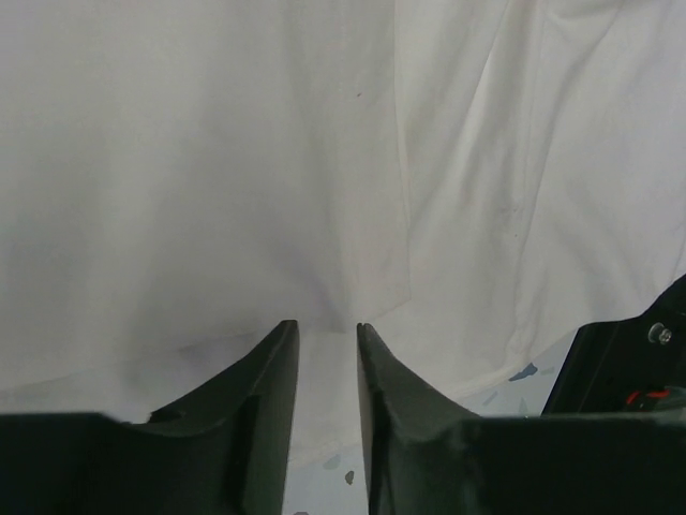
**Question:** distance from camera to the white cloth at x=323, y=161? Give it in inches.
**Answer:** Roughly 6.2 in.

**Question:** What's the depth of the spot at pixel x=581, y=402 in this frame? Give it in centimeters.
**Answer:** Roughly 25.3 cm.

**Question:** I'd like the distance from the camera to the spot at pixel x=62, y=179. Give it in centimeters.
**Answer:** Roughly 13.7 cm.

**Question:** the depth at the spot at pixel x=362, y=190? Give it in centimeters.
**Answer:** Roughly 16.8 cm.

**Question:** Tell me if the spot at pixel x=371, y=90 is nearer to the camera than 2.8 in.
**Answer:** Nope.

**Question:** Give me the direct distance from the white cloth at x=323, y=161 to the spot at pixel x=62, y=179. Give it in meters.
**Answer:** Roughly 0.088 m.

